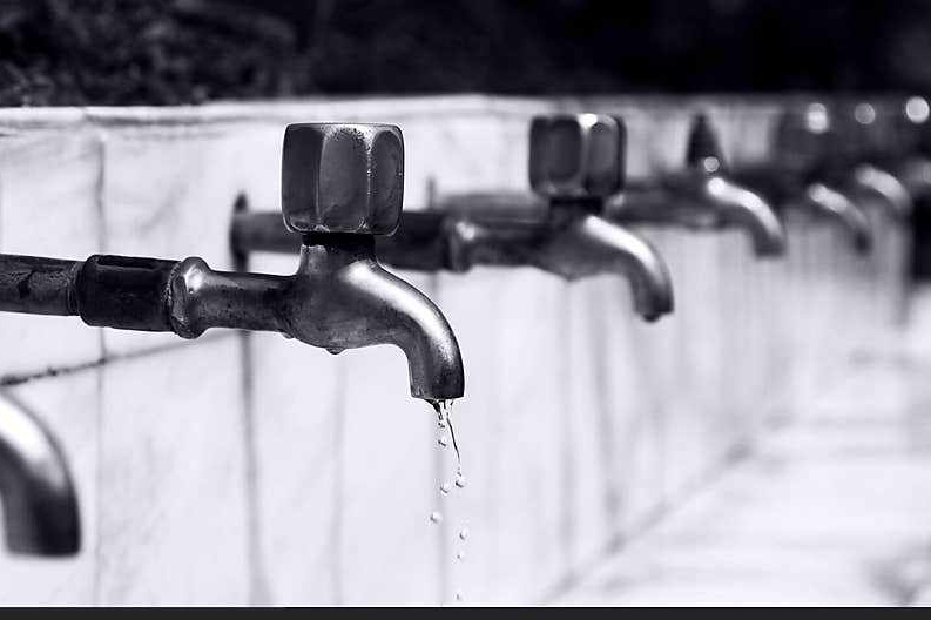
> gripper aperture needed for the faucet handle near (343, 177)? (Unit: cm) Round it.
Something like 4 cm.
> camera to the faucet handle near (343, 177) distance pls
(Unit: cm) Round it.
I'd say 86 cm.
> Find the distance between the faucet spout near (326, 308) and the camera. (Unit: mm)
Close to 851 mm.
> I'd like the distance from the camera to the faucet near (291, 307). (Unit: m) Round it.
The faucet near (291, 307) sits about 0.86 m away.
